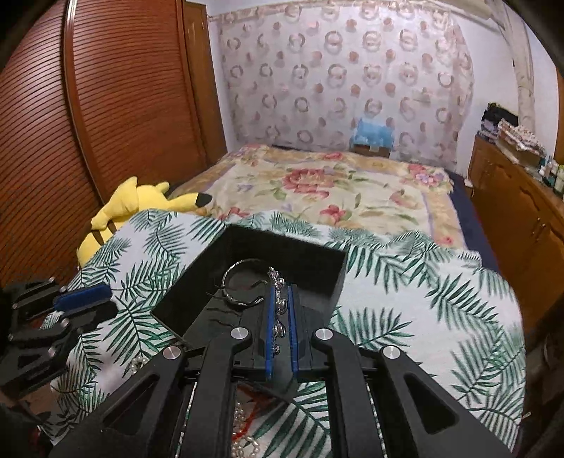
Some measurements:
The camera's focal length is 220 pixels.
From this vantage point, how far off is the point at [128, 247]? 314 millimeters.
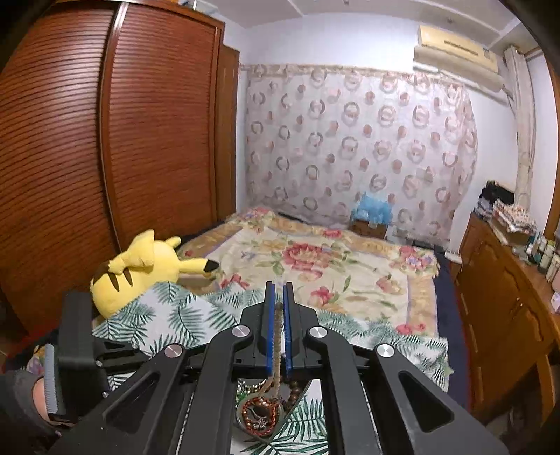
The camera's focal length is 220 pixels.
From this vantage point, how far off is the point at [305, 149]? 1952 millimeters.
